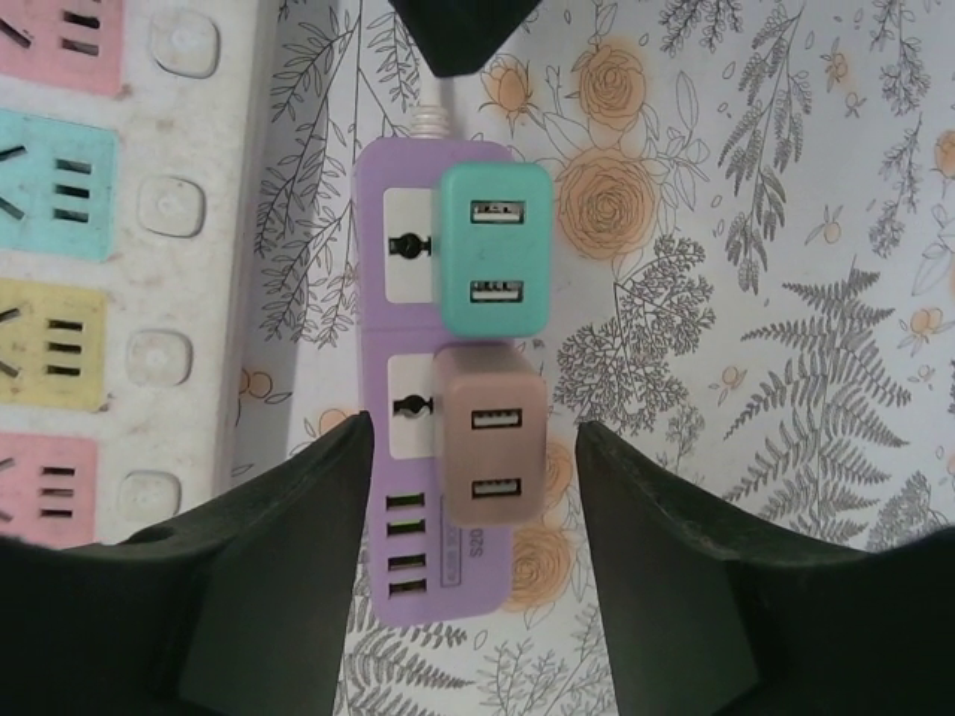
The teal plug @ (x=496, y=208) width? About 2.6cm
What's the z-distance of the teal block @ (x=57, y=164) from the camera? About 15.0cm
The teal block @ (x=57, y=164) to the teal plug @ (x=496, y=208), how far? About 11.5cm
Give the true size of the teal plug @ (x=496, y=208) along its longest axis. About 3.9cm
